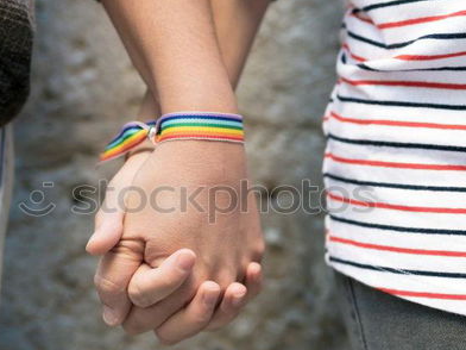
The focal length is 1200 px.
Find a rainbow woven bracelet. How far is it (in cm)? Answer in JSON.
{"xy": [176, 131], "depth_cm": 81.3}
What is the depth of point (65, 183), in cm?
116.9
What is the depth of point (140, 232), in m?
0.808
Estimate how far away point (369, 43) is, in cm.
83.5
